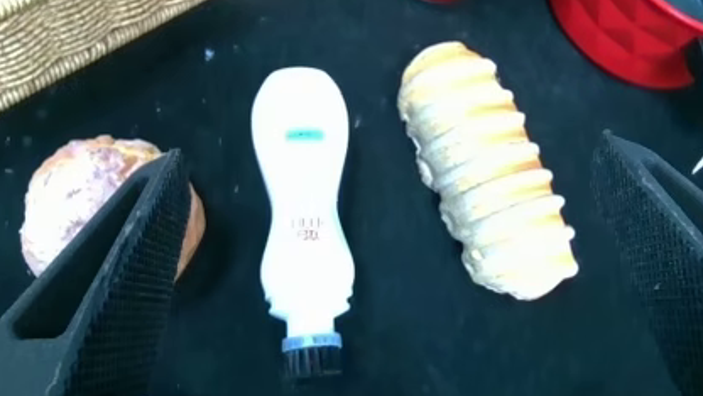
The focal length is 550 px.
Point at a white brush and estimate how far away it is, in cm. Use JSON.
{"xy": [301, 215], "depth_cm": 24.9}
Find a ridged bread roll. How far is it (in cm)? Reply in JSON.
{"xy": [489, 173], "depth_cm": 27.7}
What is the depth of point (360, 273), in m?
0.279
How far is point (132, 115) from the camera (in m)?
0.284
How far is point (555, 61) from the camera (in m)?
0.360
